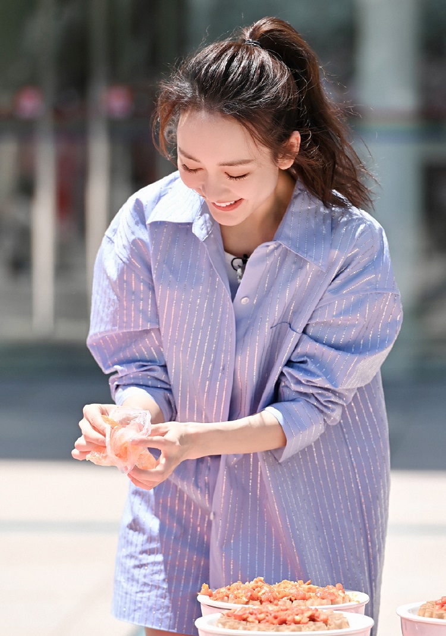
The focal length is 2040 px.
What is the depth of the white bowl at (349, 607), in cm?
280.7
